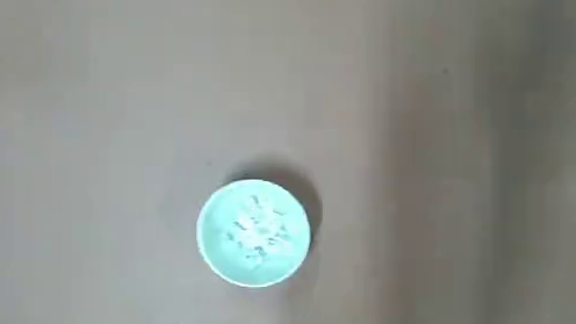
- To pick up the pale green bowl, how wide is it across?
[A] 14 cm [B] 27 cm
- A
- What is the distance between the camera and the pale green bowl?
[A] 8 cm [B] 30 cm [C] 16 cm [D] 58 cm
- D
